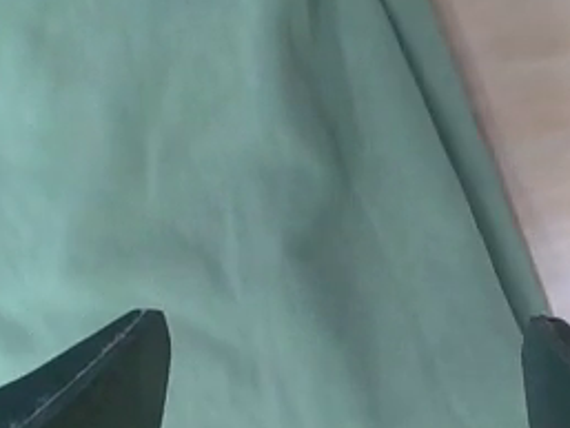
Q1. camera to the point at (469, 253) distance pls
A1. ~22.0 cm.

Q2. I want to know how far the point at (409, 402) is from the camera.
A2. ~23.9 cm.

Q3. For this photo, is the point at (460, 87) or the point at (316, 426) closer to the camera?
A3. The point at (460, 87).

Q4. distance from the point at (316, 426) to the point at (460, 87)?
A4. ~10.8 cm.

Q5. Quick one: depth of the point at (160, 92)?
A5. ~24.4 cm.

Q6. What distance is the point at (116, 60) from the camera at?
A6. ~24.6 cm.

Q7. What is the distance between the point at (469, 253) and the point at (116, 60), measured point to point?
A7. ~11.1 cm.

